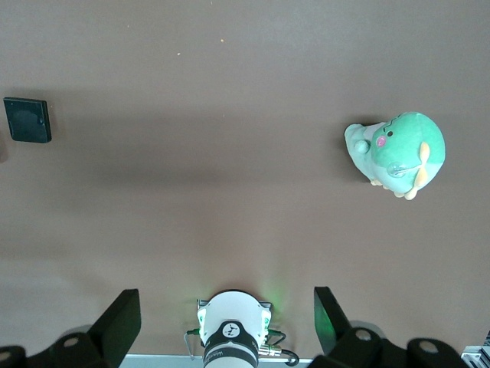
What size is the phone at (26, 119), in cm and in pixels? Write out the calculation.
Actual span ≈ 8.6 cm
Opposite edges: (24, 98), (30, 142)
Span in the image = √((30 − 24)² + (142 − 98)²) = 44 px
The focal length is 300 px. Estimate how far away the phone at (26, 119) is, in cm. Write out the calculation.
Distance = focal length × actual span / span in the image = 300 × 8.6 / 44 = 58.6 cm
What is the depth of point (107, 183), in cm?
64.0
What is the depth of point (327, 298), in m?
0.133
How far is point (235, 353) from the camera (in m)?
0.596
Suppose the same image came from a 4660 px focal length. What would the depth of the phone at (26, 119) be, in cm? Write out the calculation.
Distance = focal length × actual span / span in the image = 4660 × 8.6 / 44 = 910.8 cm
